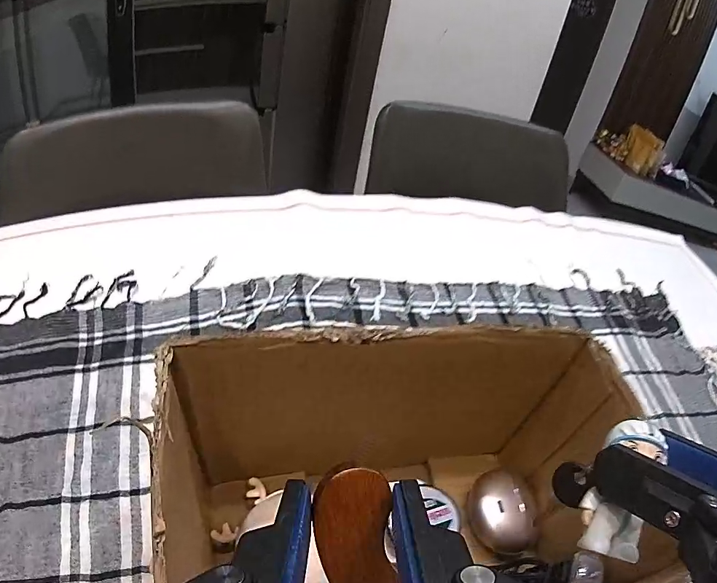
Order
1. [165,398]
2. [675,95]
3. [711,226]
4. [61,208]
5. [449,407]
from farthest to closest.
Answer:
[711,226], [675,95], [61,208], [449,407], [165,398]

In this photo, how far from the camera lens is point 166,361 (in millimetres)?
171

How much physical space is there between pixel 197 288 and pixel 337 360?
10.22 inches

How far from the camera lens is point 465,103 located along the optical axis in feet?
4.546

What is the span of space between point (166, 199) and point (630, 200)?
2588 millimetres

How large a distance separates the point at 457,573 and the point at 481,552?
0.755ft

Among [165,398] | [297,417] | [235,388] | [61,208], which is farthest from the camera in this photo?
[61,208]

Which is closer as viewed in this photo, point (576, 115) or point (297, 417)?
point (297, 417)

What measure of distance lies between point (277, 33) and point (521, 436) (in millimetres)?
1462

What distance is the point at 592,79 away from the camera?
241.4 centimetres

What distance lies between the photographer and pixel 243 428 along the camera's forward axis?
0.229 m

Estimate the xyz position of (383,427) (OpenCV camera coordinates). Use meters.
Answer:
(0.015, 0.081, 0.260)

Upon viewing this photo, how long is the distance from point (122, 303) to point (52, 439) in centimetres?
15.2

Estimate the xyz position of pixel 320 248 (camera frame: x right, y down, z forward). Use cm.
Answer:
(-4.1, -4.8, 49.5)

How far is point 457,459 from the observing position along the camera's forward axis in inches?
12.15

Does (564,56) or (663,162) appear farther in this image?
(564,56)

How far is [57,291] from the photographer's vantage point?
1.275 ft

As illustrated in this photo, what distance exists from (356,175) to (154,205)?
3.441ft

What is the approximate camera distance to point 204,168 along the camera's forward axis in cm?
53.5

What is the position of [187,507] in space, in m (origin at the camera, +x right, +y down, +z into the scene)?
(-0.075, 0.091, 0.168)

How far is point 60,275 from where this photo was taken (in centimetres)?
40.6

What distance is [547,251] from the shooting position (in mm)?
588

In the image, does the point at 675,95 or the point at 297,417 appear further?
the point at 675,95
